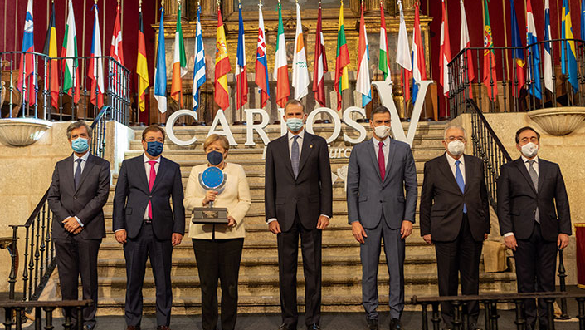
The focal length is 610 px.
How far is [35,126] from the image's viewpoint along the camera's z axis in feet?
23.3

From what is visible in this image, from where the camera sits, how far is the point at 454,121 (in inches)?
303

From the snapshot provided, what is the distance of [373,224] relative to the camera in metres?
4.32

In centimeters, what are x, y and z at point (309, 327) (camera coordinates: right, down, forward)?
(12, 112, 426)

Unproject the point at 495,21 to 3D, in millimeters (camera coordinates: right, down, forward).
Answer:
(4301, -3038, 13026)

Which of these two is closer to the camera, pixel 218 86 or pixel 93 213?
pixel 93 213

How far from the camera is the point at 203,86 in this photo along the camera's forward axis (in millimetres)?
11664

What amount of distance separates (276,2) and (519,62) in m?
4.97

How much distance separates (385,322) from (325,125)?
3.97m

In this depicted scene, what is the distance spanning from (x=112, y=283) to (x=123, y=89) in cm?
411

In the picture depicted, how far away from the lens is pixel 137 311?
4281 millimetres

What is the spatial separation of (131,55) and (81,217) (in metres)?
9.61

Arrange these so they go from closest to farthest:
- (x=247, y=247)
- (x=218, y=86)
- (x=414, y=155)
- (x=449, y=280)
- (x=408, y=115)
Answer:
(x=449, y=280) → (x=247, y=247) → (x=414, y=155) → (x=218, y=86) → (x=408, y=115)

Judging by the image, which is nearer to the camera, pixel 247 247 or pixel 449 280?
pixel 449 280

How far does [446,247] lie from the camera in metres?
4.21

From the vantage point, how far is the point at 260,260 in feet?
18.5

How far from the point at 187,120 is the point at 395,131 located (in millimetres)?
4884

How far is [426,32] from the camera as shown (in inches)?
476

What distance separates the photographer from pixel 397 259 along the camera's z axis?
4.30 m

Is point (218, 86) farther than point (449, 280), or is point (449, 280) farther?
point (218, 86)

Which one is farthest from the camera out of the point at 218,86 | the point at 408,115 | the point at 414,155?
the point at 408,115

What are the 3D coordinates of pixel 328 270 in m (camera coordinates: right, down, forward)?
(0.33, 0.96, 5.63)

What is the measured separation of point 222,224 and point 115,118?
187 inches
